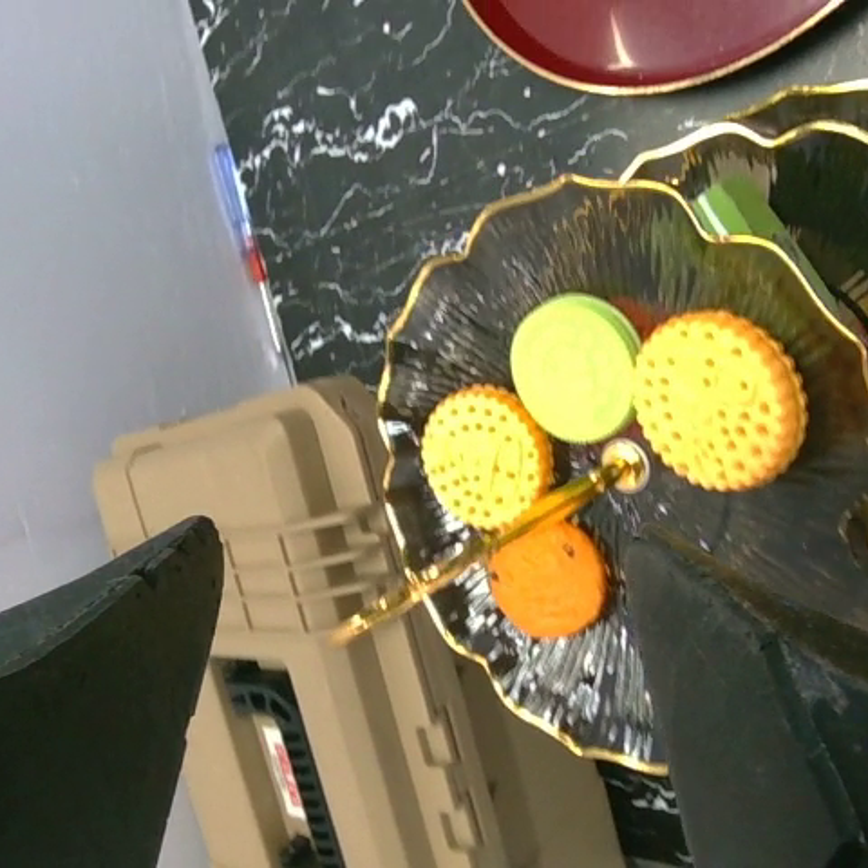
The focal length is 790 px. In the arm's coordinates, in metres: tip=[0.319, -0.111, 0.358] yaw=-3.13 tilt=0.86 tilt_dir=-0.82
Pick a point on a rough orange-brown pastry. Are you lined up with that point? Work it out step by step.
Rough orange-brown pastry: at (547, 568)
Going straight down, the gripper lands at: (638, 426)
Error right in the picture ≈ -0.028 m
Error up in the picture ≈ -0.053 m
Picture right, in the arm's axes = (cos(yaw), sin(yaw)) = (cos(-3.13), sin(-3.13)) = (-1.000, -0.012)
Picture up, in the arm's axes = (-sin(yaw), cos(yaw)) = (0.012, -1.000)
Move = error right × picture right + error up × picture up = -0.028 × (-1.000, -0.012) + (-0.053) × (0.012, -1.000) = (0.027, 0.053) m
Goal = tip + move = (0.319, -0.111) + (0.027, 0.053) = (0.346, -0.058) m
Length of the move = √(0.027² + 0.053²) = 0.059 m
Lined up (within 0.02 m)? 0.059 ≥ 0.02, so no
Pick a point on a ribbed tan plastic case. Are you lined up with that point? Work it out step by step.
Ribbed tan plastic case: at (456, 787)
Going straight down, the gripper lands at: (638, 426)
Error right in the picture ≈ -0.114 m
Error up in the picture ≈ -0.232 m
Picture right, in the arm's axes = (cos(yaw), sin(yaw)) = (cos(-3.13), sin(-3.13)) = (-1.000, -0.012)
Picture up, in the arm's axes = (-sin(yaw), cos(yaw)) = (0.012, -1.000)
Move = error right × picture right + error up × picture up = -0.114 × (-1.000, -0.012) + (-0.232) × (0.012, -1.000) = (0.111, 0.233) m
Goal = tip + move = (0.319, -0.111) + (0.111, 0.233) = (0.430, 0.122) m
Length of the move = √(0.111² + 0.233²) = 0.258 m
Lined up (within 0.02 m)? 0.258 ≥ 0.02, so no
